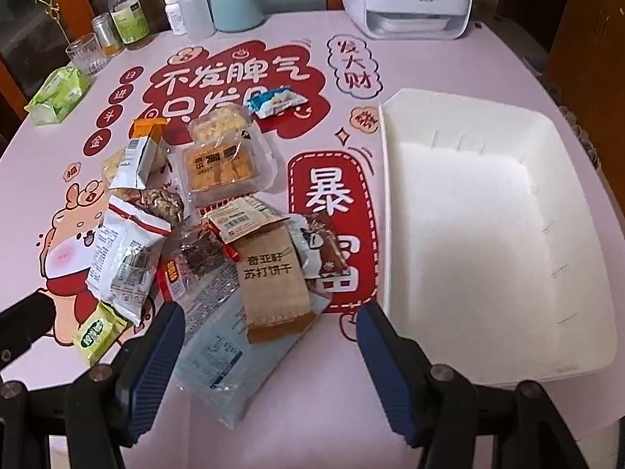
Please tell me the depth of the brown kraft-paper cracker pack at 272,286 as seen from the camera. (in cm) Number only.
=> 28.9
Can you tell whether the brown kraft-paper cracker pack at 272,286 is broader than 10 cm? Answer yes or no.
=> No
